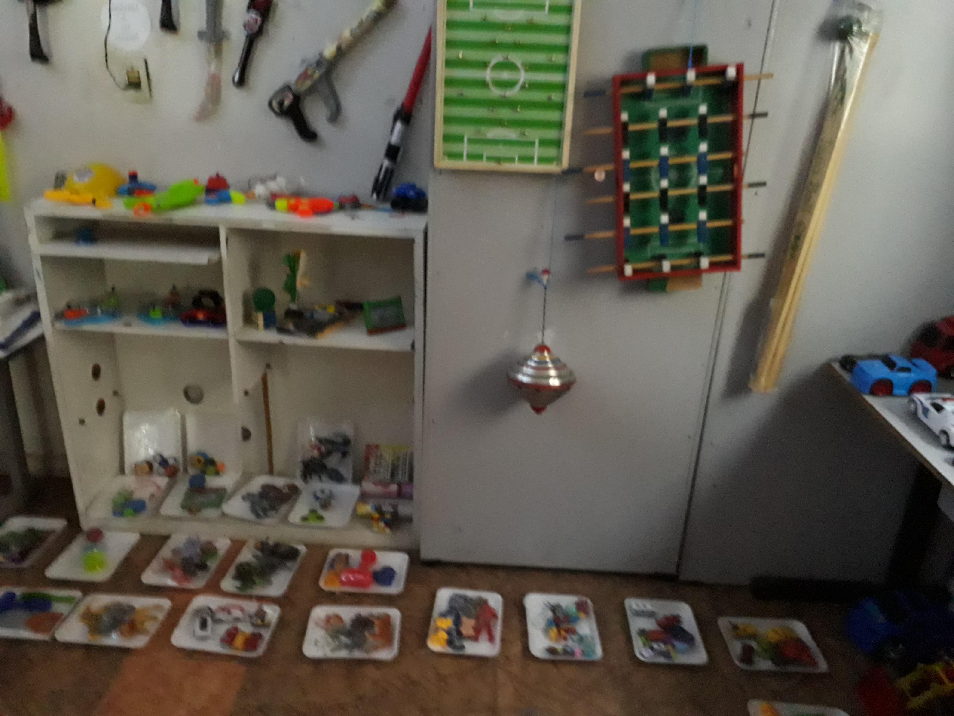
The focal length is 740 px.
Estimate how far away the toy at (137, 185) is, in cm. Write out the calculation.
Edges: (118, 189), (156, 188)
Physical span: about 10.9 cm
Span in the image = sqrt((156 - 118)^2 + (189 - 188)^2) = 38 px
Distance = focal length * physical span / span in the image = 740 * 10.9 / 38 = 212.3 cm
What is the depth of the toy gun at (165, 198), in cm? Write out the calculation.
Edges: (128, 208), (202, 185)
Physical span: about 21.2 cm
Span in the image = sqrt((202 - 128)^2 + (208 - 185)^2) = 77 px
Distance = focal length * physical span / span in the image = 740 * 21.2 / 77 = 203.7 cm
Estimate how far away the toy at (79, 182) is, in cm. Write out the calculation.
Edges: (44, 193), (111, 203)
Physical span: about 18.6 cm
Span in the image = sqrt((111 - 44)^2 + (203 - 193)^2) = 68 px
Distance = focal length * physical span / span in the image = 740 * 18.6 / 68 = 202.4 cm
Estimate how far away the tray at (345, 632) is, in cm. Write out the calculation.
Edges: (306, 631), (399, 634)
Physical span: about 24.4 cm
Span in the image = sqrt((399 - 306)^2 + (634 - 631)^2) = 93 px
Distance = focal length * physical span / span in the image = 740 * 24.4 / 93 = 194.2 cm
